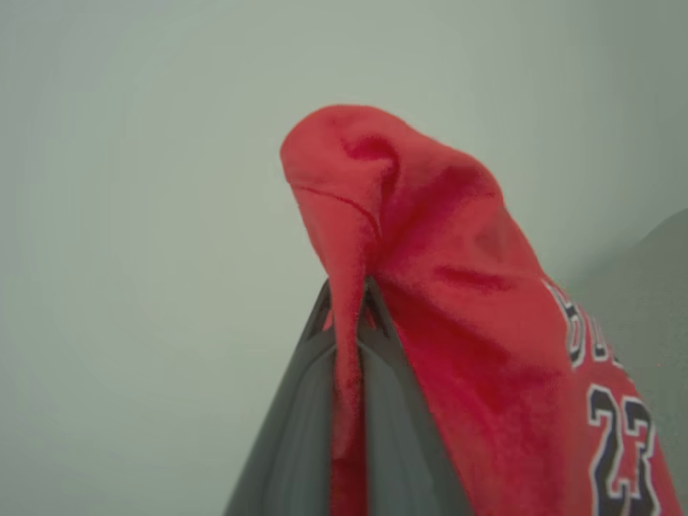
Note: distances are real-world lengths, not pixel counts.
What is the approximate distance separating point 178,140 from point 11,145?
0.15 metres

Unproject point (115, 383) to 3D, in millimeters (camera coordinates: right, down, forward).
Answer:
(-264, 146, 399)

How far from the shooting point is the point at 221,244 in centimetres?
42.0

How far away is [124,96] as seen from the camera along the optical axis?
351 mm

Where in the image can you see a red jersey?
(451, 301)

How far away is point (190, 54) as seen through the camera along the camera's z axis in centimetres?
36.1

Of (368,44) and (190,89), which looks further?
(368,44)

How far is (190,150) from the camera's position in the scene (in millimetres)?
384

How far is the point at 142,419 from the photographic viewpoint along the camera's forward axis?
0.42 m

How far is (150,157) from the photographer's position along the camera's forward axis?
370 mm

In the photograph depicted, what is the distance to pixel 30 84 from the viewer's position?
318mm

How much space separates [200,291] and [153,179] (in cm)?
13.6

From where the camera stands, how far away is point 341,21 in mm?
412

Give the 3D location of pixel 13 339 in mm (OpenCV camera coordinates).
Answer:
(-346, 86, 353)

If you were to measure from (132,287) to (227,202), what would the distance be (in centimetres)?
14.3

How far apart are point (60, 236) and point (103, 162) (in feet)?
0.29

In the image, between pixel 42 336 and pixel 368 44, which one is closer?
pixel 42 336
